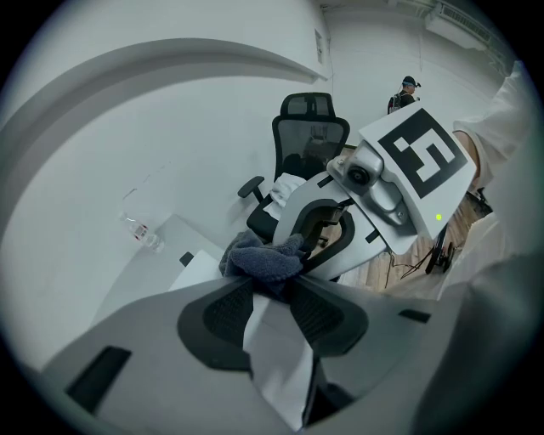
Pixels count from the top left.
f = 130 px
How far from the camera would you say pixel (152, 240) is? Looks like 41.4 centimeters.
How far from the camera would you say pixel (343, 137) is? Looks like 64.9 centimeters.
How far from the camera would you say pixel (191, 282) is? Looks like 12.2 centimeters.
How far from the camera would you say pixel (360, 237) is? Looks like 9.8 centimeters.
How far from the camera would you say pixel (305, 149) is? Looks like 82.4 centimeters.
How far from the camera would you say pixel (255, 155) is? Looks like 101.0 centimeters.
